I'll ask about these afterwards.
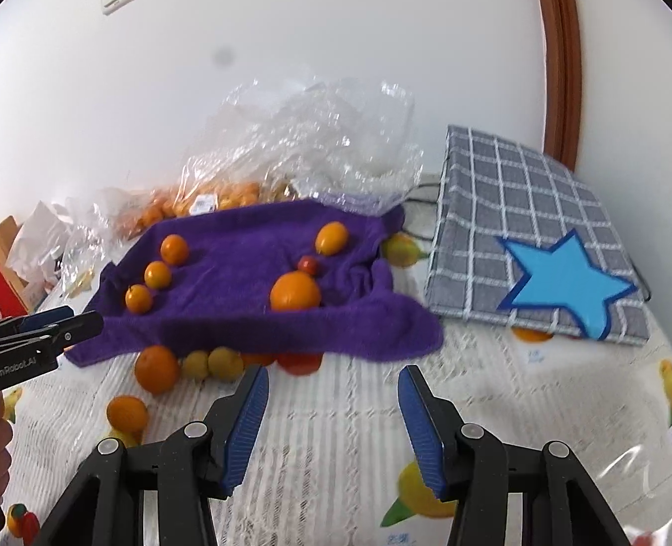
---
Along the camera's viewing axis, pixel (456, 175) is 34.0 centimetres out.
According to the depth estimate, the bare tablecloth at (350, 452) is 17.1 centimetres from the camera.
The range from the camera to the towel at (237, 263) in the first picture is 34.8 centimetres.
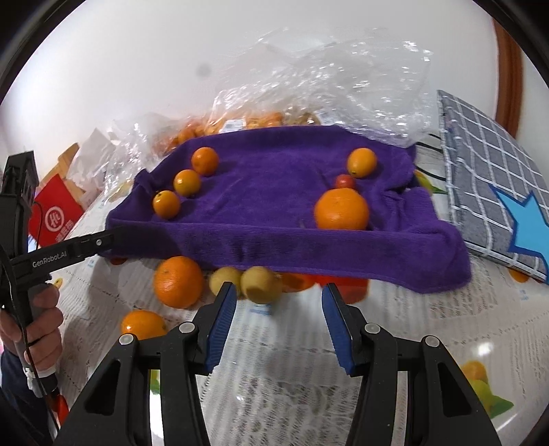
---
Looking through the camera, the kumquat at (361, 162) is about 21.0 centimetres away.
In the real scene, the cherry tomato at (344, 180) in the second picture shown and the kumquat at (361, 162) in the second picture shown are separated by 4.3 centimetres, point to point.
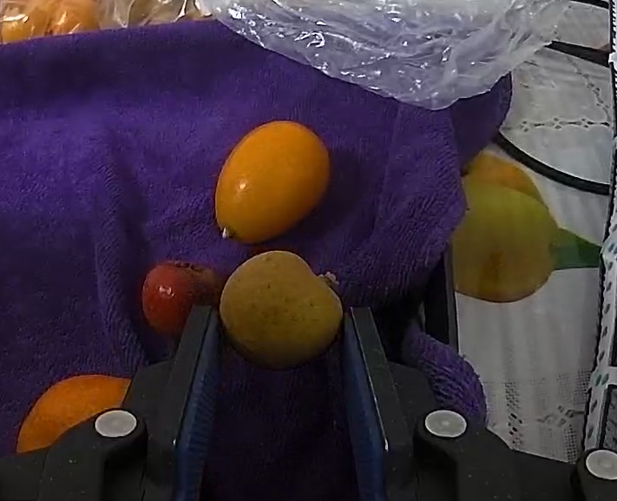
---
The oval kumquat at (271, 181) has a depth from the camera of 15.8 centimetres.
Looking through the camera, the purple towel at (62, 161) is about 20.4 centimetres away.
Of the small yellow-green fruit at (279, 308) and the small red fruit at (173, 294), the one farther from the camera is the small red fruit.
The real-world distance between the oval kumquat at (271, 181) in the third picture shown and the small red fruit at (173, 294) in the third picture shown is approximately 4.5 centimetres.
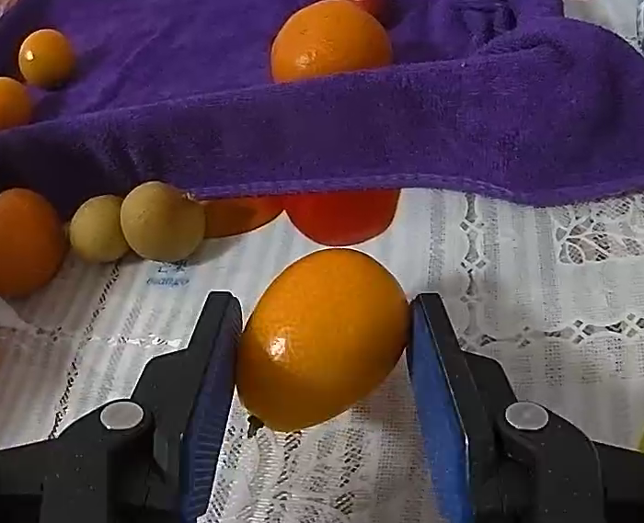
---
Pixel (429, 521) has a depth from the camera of 11.7 centimetres.
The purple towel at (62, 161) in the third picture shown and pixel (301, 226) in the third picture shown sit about 11.0 centimetres from each other.
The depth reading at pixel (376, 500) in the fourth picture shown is 12.4 centimetres.
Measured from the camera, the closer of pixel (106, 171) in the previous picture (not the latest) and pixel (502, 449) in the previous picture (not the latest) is pixel (502, 449) in the previous picture (not the latest).
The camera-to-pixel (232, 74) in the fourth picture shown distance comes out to 23.7 centimetres.
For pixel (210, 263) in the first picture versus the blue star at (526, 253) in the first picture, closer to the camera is the blue star at (526, 253) in the first picture.
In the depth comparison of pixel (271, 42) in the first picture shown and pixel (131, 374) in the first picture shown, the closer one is pixel (131, 374) in the first picture shown.
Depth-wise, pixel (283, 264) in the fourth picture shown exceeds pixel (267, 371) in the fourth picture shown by 6.7 centimetres.
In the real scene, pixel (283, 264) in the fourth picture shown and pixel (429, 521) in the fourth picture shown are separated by 9.0 centimetres, point to point.
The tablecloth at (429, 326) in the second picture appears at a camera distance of 10.8 centimetres.
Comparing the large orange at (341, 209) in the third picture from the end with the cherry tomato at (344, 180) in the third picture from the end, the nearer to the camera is the large orange.
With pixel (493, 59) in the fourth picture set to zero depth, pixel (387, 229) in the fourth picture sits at 2.8 centimetres.
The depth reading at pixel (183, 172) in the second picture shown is 23.4 centimetres.
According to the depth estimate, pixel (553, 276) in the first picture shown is 24.0 centimetres from the camera.
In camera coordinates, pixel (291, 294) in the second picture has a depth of 14.9 centimetres.
